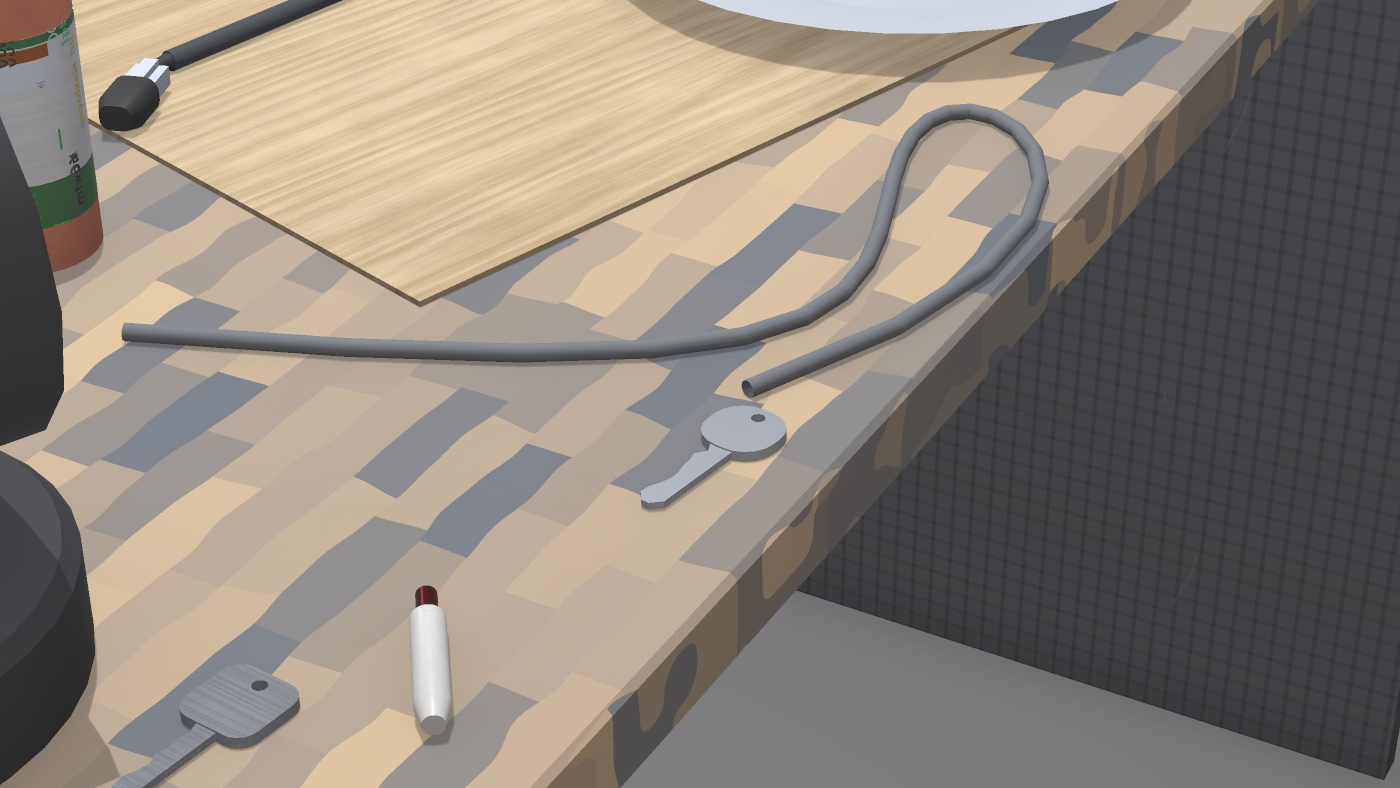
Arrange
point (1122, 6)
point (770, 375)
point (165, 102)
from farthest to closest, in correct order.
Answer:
point (1122, 6) → point (165, 102) → point (770, 375)

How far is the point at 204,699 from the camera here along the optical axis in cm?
63.5

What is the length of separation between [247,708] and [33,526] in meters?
0.067

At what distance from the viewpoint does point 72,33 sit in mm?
790

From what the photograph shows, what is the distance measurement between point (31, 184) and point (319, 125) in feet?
0.399

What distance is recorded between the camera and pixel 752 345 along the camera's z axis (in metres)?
0.777

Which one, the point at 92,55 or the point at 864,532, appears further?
the point at 864,532

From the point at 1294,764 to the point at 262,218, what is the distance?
95.8 cm

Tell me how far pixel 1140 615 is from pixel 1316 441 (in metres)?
0.178

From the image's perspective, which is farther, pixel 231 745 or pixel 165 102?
pixel 165 102

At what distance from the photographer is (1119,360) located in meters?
1.557

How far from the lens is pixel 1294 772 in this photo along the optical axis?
161.2 cm

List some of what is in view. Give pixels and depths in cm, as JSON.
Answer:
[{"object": "key", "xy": [723, 446], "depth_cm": 72.6}]

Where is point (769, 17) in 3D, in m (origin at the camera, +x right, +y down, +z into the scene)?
(0.024, -0.128, 0.925)

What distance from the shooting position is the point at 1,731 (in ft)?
1.980

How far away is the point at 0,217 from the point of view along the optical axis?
568mm

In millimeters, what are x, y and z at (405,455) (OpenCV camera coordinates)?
(-79, 16, 729)

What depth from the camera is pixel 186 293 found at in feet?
2.634
